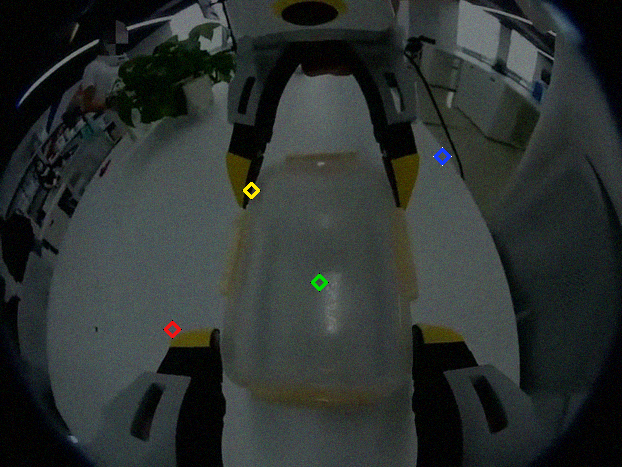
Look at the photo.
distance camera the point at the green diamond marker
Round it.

16 centimeters.

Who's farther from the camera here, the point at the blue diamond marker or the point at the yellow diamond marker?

The point at the blue diamond marker.

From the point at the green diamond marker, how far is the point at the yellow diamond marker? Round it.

9 centimeters.

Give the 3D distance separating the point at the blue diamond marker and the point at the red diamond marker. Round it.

44 centimeters.

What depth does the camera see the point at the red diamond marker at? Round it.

17 centimeters.

